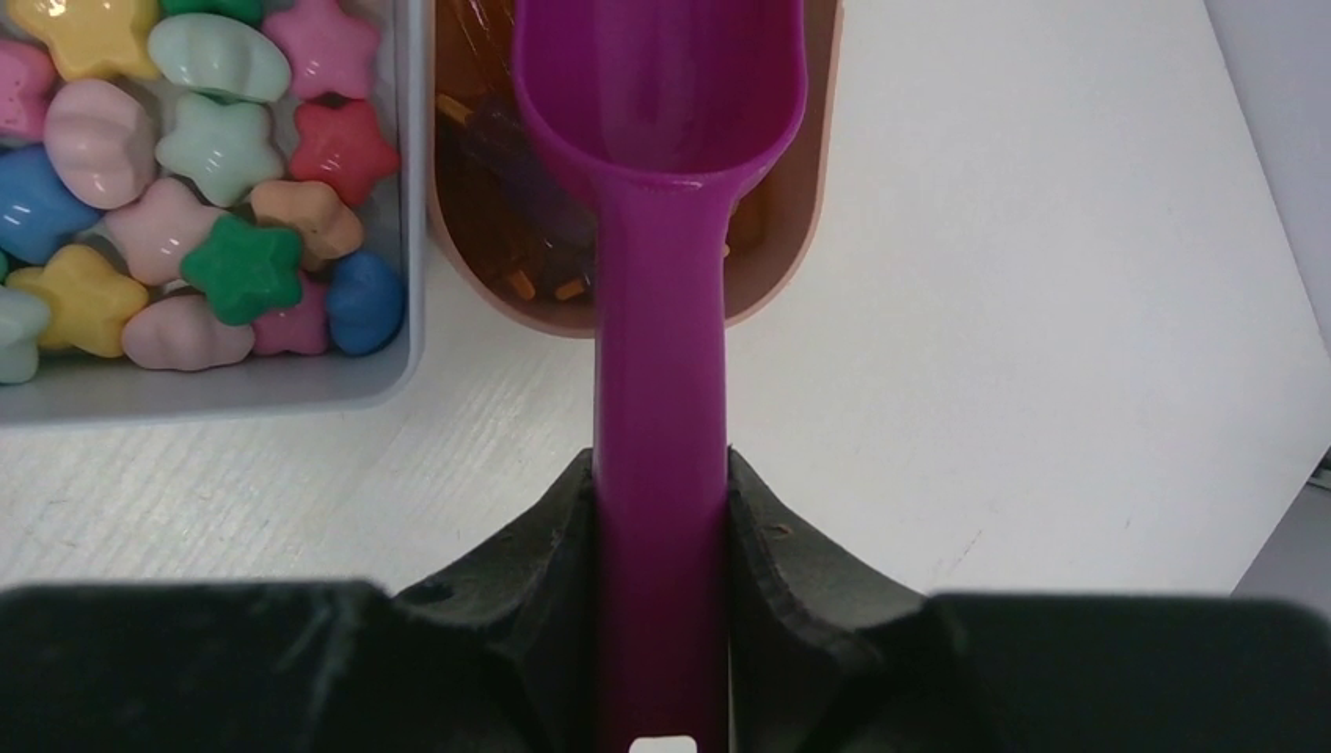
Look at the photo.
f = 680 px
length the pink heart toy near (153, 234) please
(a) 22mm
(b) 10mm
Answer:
(a) 22mm
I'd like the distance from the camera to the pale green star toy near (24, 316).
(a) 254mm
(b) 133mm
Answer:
(b) 133mm
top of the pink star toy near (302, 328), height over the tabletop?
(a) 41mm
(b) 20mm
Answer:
(b) 20mm
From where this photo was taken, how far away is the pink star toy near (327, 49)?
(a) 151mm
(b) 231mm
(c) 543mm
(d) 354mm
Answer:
(a) 151mm
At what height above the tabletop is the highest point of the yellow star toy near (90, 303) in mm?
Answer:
18mm
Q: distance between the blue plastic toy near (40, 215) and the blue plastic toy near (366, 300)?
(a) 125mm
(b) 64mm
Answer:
(b) 64mm
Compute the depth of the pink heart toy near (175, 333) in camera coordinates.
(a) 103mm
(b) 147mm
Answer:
(b) 147mm
